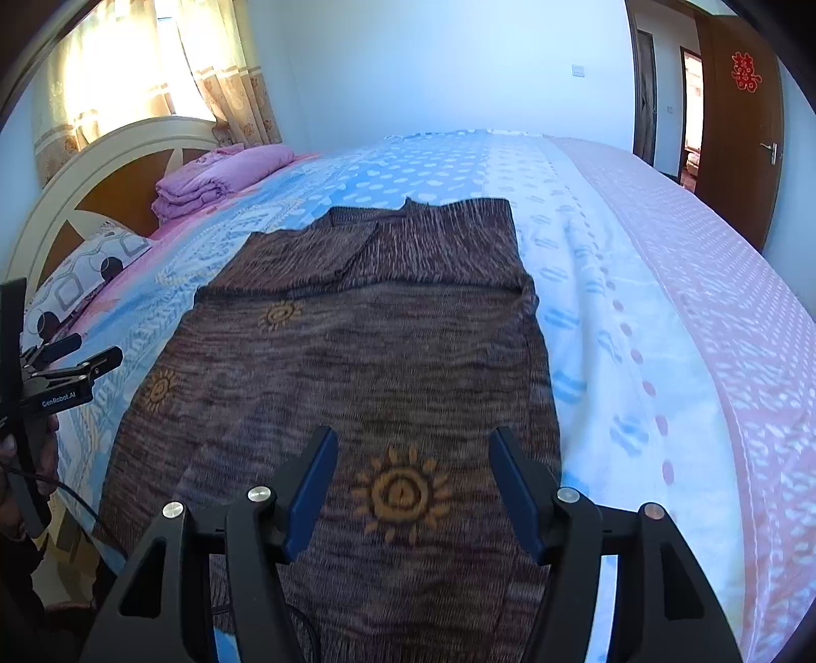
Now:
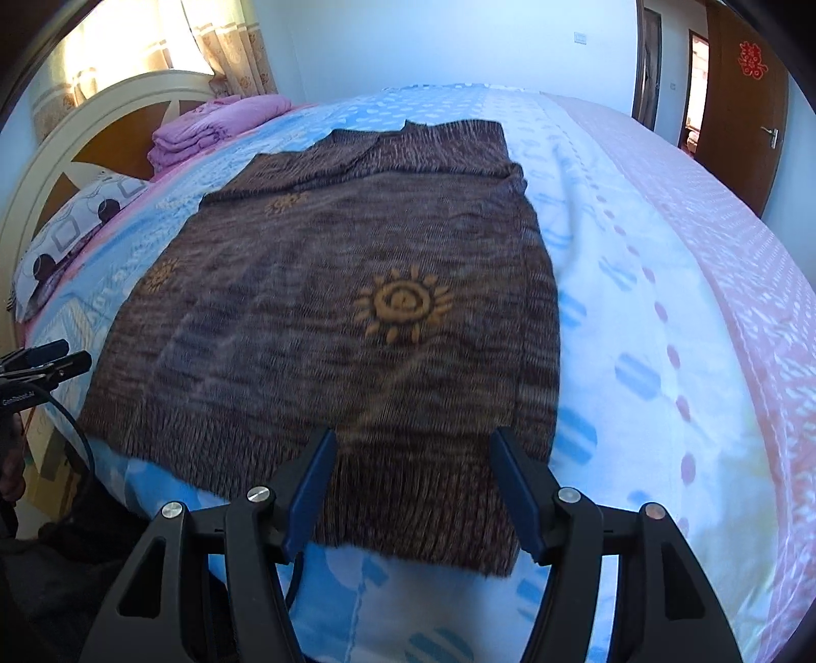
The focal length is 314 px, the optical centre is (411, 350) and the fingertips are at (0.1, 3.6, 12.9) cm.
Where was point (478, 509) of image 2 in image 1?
out of view
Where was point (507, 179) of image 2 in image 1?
[517, 300]
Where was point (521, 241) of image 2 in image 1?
[529, 403]
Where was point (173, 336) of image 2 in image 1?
[177, 486]
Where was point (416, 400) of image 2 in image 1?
[412, 603]
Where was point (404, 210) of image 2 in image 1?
[403, 353]
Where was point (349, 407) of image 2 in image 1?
[353, 596]
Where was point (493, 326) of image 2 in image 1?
[490, 526]
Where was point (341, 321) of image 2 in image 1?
[341, 512]
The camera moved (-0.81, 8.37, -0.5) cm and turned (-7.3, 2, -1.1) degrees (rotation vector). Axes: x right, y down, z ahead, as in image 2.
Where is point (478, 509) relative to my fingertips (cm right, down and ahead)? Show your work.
Match in image 1: out of view, so can't triangulate
Estimated depth ≈ 10.7 cm
Right of the camera ≈ 2.6 cm
Down from the camera ≈ 6.0 cm
Offset = (right, down, depth) − fingertips = (2.6, 6.0, 10.7) − (0.1, 3.6, 12.9) = (2.5, 2.4, -2.2) cm
Between the fingers? maybe
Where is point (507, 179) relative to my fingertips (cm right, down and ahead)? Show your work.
Match in image 1: (517, 300)
Lens distortion: too large to triangulate
Estimated depth ≈ 23.6 cm
Right of the camera ≈ 8.4 cm
Down from the camera ≈ -15.0 cm
Offset = (right, down, depth) − fingertips = (8.4, -15.0, 23.6) − (0.1, 3.6, 12.9) = (8.3, -18.6, 10.7) cm
Between the fingers? no
